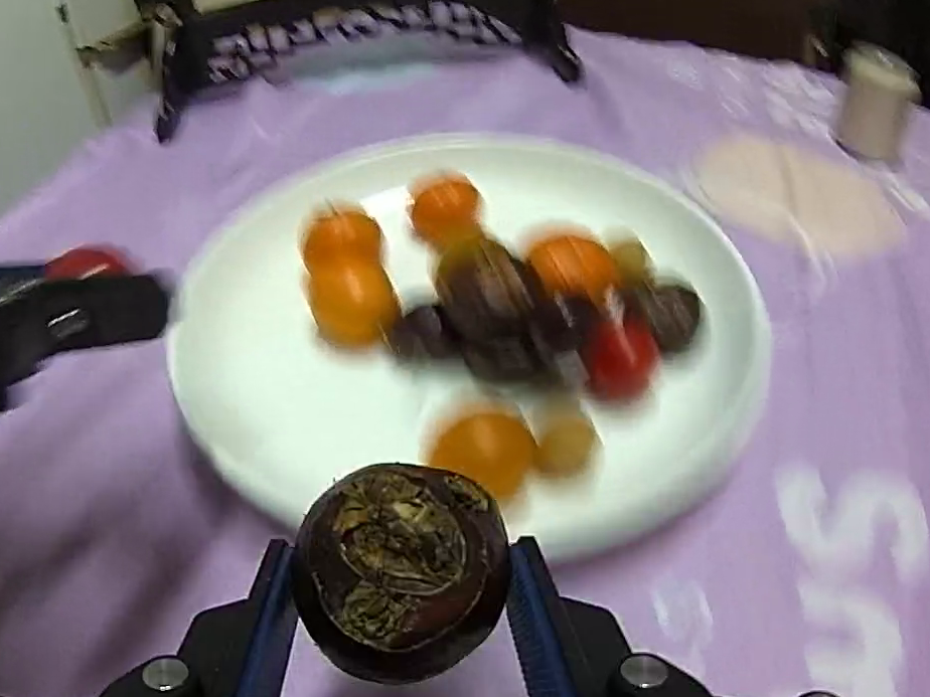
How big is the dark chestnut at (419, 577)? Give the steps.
True span ≈ 3.9 cm
Endpoints: (294, 555), (506, 593)
Apparent span = √((506 - 294)² + (593 - 555)²) = 215 px
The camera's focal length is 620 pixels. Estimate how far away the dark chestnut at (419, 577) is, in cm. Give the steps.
Distance = focal length · true span / apparent span = 620 · 3.9 / 215 = 11.2 cm
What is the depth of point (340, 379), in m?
0.262
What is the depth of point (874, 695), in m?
0.147
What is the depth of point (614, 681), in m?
0.073
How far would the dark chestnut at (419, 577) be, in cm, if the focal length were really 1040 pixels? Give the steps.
Distance = focal length · true span / apparent span = 1040 · 3.9 / 215 = 18.9 cm
